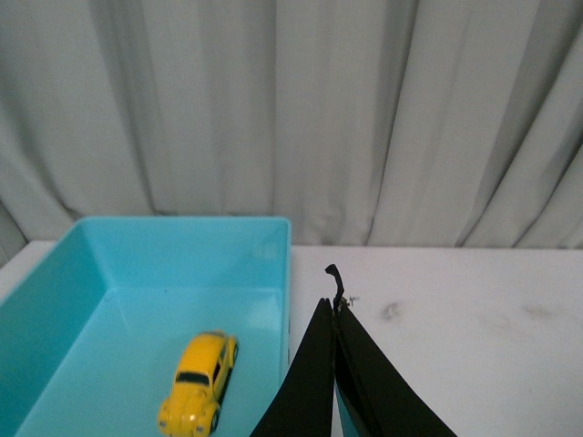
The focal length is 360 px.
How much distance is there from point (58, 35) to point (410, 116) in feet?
1.208

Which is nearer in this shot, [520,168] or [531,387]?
[531,387]

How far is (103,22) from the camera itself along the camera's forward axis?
0.353 metres

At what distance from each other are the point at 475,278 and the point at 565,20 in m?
0.303

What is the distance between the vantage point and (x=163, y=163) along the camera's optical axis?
0.448 m

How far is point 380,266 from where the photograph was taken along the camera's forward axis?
0.501m

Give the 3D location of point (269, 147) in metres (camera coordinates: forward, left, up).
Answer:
(0.432, 0.026, 0.090)

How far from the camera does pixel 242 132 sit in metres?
0.419

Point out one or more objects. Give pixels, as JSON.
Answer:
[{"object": "open turquoise plastic box", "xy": [284, 274]}]

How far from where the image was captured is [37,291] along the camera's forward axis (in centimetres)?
34.3

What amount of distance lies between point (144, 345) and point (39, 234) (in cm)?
28.4

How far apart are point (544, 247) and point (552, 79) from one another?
260 mm

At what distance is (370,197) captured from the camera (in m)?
0.473

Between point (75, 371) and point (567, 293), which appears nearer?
point (75, 371)

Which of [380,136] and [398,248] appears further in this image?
[398,248]

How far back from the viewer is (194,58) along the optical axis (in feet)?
1.196

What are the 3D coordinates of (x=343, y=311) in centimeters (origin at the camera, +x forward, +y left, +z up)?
(9.1, -1.3, -2.2)

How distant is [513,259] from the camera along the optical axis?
1.698 feet
